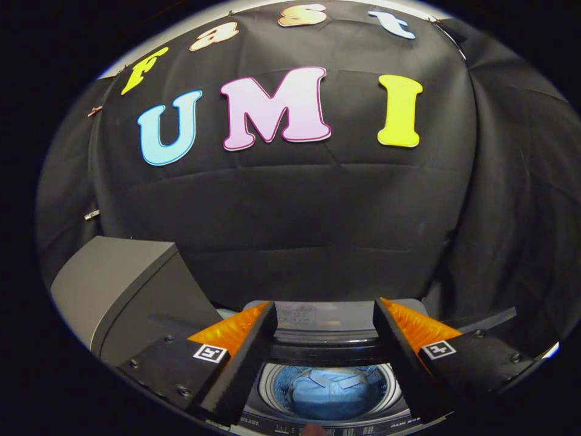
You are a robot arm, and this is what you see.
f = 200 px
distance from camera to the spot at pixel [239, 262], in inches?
About 31.9 inches
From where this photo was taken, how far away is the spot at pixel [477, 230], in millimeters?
About 480 millimeters
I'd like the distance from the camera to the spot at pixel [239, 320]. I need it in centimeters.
About 11.3 centimeters
